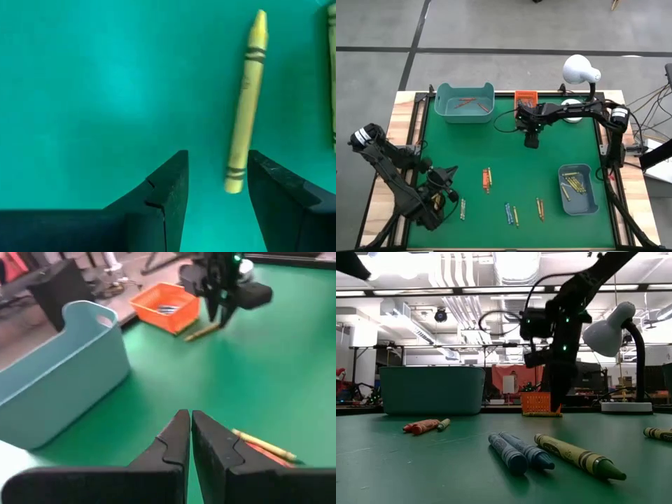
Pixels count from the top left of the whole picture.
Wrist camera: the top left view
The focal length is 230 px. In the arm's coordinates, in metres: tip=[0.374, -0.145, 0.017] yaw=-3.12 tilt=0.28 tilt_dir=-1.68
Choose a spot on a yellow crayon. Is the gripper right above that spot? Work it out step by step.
Yellow crayon: at (245, 131)
Going straight down, the gripper lands at: (218, 156)
Gap right in the picture ≈ 0.013 m
Gap up in the picture ≈ 0.015 m
Picture right, in the arm's axes = (cos(yaw), sin(yaw)) = (cos(-3.12), sin(-3.12)) = (-1.000, -0.022)
Picture up, in the arm's axes = (-sin(yaw), cos(yaw)) = (0.022, -1.000)
Move = gap right × picture right + gap up × picture up = 0.013 × (-1.000, -0.022) + 0.015 × (0.022, -1.000) = (-0.013, -0.015) m
Target = tip + move = (0.374, -0.145) + (-0.013, -0.015) = (0.361, -0.160) m
Distance to move = √((-0.013)² + (-0.015)²) = 0.01985 m
Lined up (within 0.02 m)? 0.01985 < 0.02, so yes
